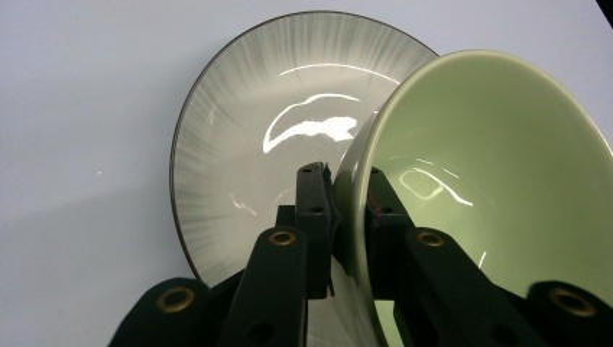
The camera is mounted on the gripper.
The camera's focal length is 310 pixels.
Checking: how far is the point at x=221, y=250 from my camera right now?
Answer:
approx. 13.6 centimeters
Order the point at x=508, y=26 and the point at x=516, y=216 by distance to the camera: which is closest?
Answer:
the point at x=516, y=216
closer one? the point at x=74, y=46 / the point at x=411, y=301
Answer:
the point at x=411, y=301
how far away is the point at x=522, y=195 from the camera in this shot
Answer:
approx. 13.3 centimeters
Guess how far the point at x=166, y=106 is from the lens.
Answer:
approx. 15.9 centimeters
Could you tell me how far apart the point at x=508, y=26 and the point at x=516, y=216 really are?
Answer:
approx. 23.2 centimeters
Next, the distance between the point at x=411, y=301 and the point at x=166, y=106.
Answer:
approx. 14.5 centimeters
